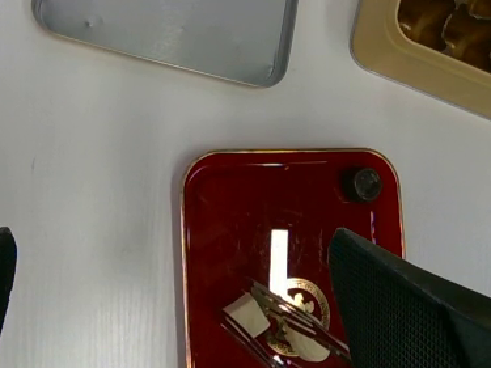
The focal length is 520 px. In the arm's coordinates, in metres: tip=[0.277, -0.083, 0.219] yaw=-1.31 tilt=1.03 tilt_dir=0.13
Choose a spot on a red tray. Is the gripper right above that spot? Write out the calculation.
Red tray: pixel (236, 207)
Spot straight below the gripper: (109, 253)
Error right in the picture ≈ 0.089 m
Error up in the picture ≈ 0.032 m
Picture right, in the arm's axes = (cos(yaw), sin(yaw)) = (cos(-1.31), sin(-1.31)) = (0.258, -0.966)
Picture up, in the arm's axes = (-sin(yaw), cos(yaw)) = (0.966, 0.258)
Move = error right · picture right + error up · picture up = 0.089 · (0.258, -0.966) + 0.032 · (0.966, 0.258) = (0.054, -0.078) m
Target = tip + move = (0.277, -0.083) + (0.054, -0.078) = (0.331, -0.161) m
Distance to move = √(0.054² + (-0.078)²) = 0.095 m
Lined up (within 0.02 m)? 0.095 ≥ 0.02, so no
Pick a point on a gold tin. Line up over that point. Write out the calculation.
Gold tin: pixel (380, 11)
Spot straight below the gripper: (109, 253)
Error right in the picture ≈ 0.186 m
Error up in the picture ≈ 0.173 m
Picture right, in the arm's axes = (cos(yaw), sin(yaw)) = (cos(-1.31), sin(-1.31)) = (0.258, -0.966)
Picture up, in the arm's axes = (-sin(yaw), cos(yaw)) = (0.966, 0.258)
Move = error right · picture right + error up · picture up = 0.186 · (0.258, -0.966) + 0.173 · (0.966, 0.258) = (0.215, -0.135) m
Target = tip + move = (0.277, -0.083) + (0.215, -0.135) = (0.492, -0.218) m
Distance to move = √(0.215² + (-0.135)²) = 0.254 m
Lined up before the move (within 0.02 m)? 0.254 ≥ 0.02, so no
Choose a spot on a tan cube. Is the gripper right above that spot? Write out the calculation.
Tan cube: pixel (248, 316)
Spot straight below the gripper: (109, 253)
Error right in the picture ≈ 0.096 m
Error up in the picture ≈ -0.043 m
Picture right, in the arm's axes = (cos(yaw), sin(yaw)) = (cos(-1.31), sin(-1.31)) = (0.258, -0.966)
Picture up, in the arm's axes = (-sin(yaw), cos(yaw)) = (0.966, 0.258)
Move = error right · picture right + error up · picture up = 0.096 · (0.258, -0.966) + (-0.043) · (0.966, 0.258) = (-0.017, -0.104) m
Target = tip + move = (0.277, -0.083) + (-0.017, -0.104) = (0.260, -0.187) m
Distance to move = √((-0.017)² + (-0.104)²) = 0.105 m
Lined up (within 0.02 m)? 0.105 ≥ 0.02, so no
